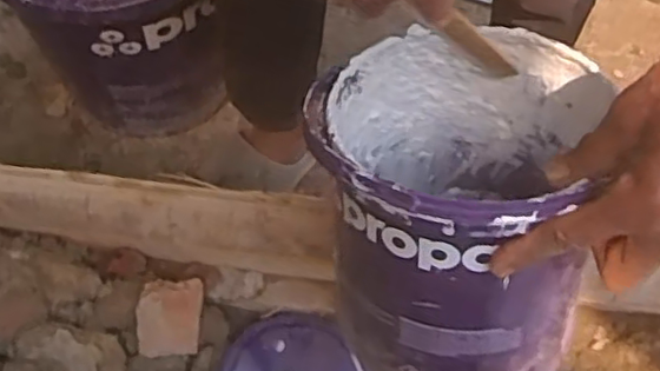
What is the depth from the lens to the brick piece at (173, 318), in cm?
77.2
